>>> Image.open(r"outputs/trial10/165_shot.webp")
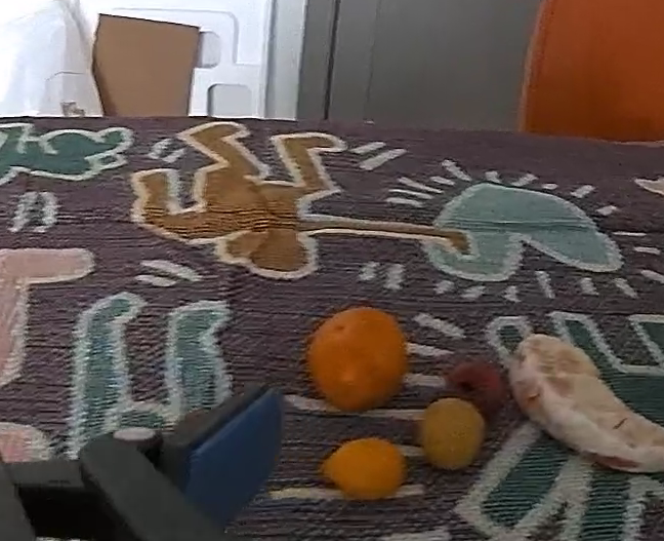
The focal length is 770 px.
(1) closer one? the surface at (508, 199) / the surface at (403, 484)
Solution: the surface at (403, 484)
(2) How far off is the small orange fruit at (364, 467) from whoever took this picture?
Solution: 26.5 centimetres
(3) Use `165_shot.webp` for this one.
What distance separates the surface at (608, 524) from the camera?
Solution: 26.2 centimetres
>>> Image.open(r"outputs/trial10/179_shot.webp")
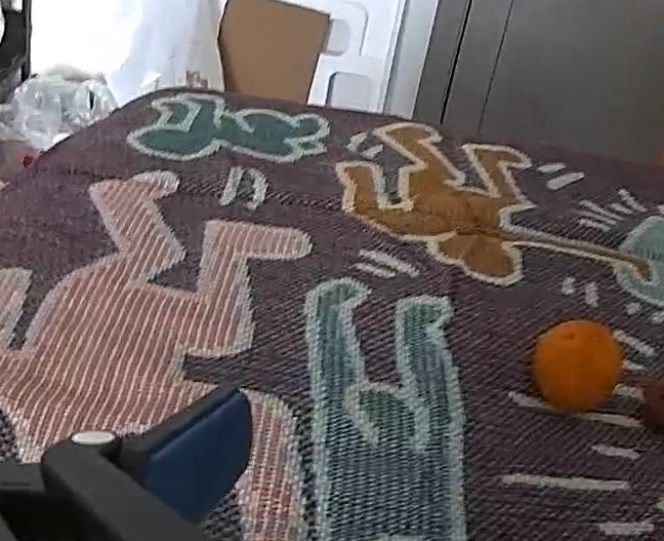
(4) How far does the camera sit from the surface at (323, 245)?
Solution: 40.8 centimetres
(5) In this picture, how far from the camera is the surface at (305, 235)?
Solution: 41.4 centimetres
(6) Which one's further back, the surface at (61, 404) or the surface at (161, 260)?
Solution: the surface at (161, 260)
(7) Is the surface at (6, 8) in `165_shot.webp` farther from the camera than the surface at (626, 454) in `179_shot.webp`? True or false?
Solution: true
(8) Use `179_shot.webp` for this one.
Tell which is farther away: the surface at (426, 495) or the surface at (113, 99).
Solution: the surface at (113, 99)
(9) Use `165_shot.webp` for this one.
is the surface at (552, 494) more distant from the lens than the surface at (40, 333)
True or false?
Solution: false
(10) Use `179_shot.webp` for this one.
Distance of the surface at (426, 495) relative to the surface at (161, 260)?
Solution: 18.1 centimetres
